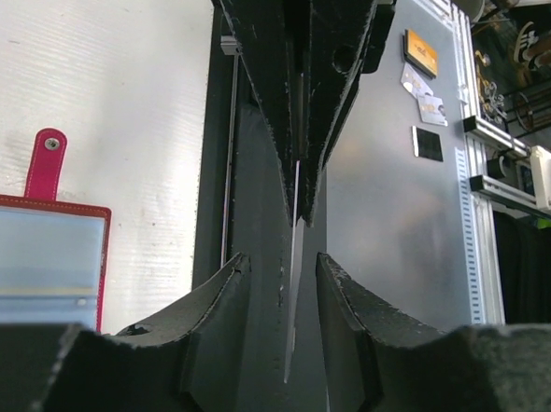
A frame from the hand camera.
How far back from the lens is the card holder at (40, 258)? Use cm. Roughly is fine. 28 centimetres
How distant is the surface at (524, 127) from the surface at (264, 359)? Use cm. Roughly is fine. 400 centimetres
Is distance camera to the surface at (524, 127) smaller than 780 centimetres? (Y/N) Y
